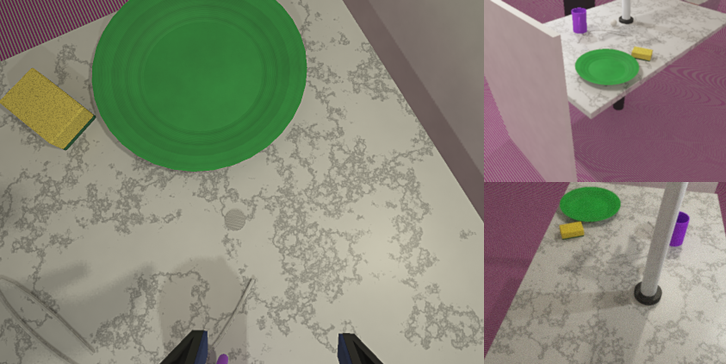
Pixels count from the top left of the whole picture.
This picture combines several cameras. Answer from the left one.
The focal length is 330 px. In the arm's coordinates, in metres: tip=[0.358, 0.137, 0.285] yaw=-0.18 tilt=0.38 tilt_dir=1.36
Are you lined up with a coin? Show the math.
Coin: pixel (235, 220)
Going straight down, the gripper lands at: (266, 275)
Gap right in the picture ~ -0.039 m
Gap up in the picture ~ 0.062 m
Picture right, in the arm's axes = (cos(yaw), sin(yaw)) = (cos(-0.18), sin(-0.18)) = (0.984, -0.179)
Picture up, in the arm's axes = (-sin(yaw), cos(yaw)) = (0.179, 0.984)
Move = gap right * picture right + gap up * picture up = -0.039 * (0.984, -0.179) + 0.062 * (0.179, 0.984) = (-0.027, 0.068) m
Goal = tip + move = (0.358, 0.137) + (-0.027, 0.068) = (0.331, 0.205) m
Distance to move = sqrt((-0.027)**2 + 0.068**2) = 0.073 m
Lined up (within 0.02 m)? 0.073 >= 0.02, so no
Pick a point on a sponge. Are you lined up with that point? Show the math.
Sponge: pixel (47, 109)
Going straight down, the gripper lands at: (266, 275)
Gap right in the picture ~ -0.265 m
Gap up in the picture ~ 0.188 m
Picture right, in the arm's axes = (cos(yaw), sin(yaw)) = (cos(-0.18), sin(-0.18)) = (0.984, -0.179)
Picture up, in the arm's axes = (-sin(yaw), cos(yaw)) = (0.179, 0.984)
Move = gap right * picture right + gap up * picture up = -0.265 * (0.984, -0.179) + 0.188 * (0.179, 0.984) = (-0.227, 0.232) m
Goal = tip + move = (0.358, 0.137) + (-0.227, 0.232) = (0.131, 0.369) m
Distance to move = sqrt((-0.227)**2 + 0.232**2) = 0.325 m
Lined up (within 0.02 m)? 0.325 >= 0.02, so no
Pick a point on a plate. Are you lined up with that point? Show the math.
Plate: pixel (199, 73)
Going straight down, the gripper lands at: (266, 275)
Gap right in the picture ~ -0.093 m
Gap up in the picture ~ 0.253 m
Picture right, in the arm's axes = (cos(yaw), sin(yaw)) = (cos(-0.18), sin(-0.18)) = (0.984, -0.179)
Picture up, in the arm's axes = (-sin(yaw), cos(yaw)) = (0.179, 0.984)
Move = gap right * picture right + gap up * picture up = -0.093 * (0.984, -0.179) + 0.253 * (0.179, 0.984) = (-0.046, 0.266) m
Goal = tip + move = (0.358, 0.137) + (-0.046, 0.266) = (0.312, 0.403) m
Distance to move = sqrt((-0.046)**2 + 0.266**2) = 0.270 m
Lined up (within 0.02 m)? 0.270 >= 0.02, so no
